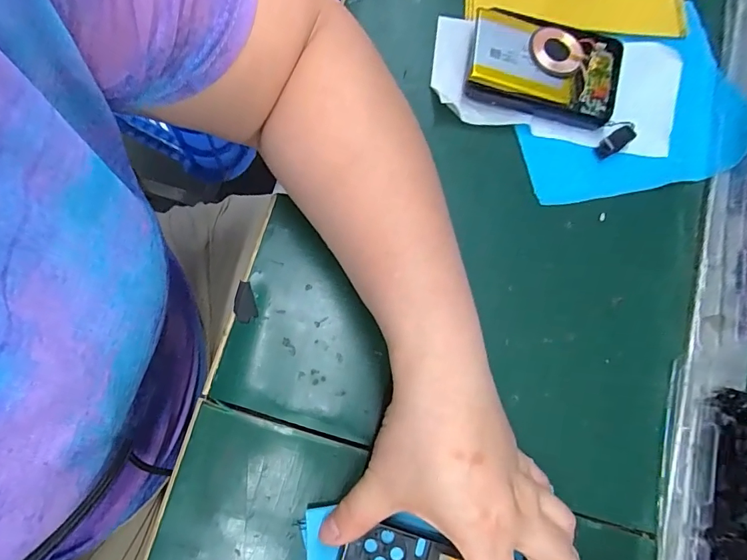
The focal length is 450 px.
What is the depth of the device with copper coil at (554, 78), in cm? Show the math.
Edges: (470, 55), (618, 86)
Physical size ≈ 11.0 cm
Size in the image = sqrt((618 - 470)^2 + (86 - 55)^2) = 151 px
Distance from the camera = focal length * physical size / size in the image = 450 * 11.0 / 151 = 32.8 cm
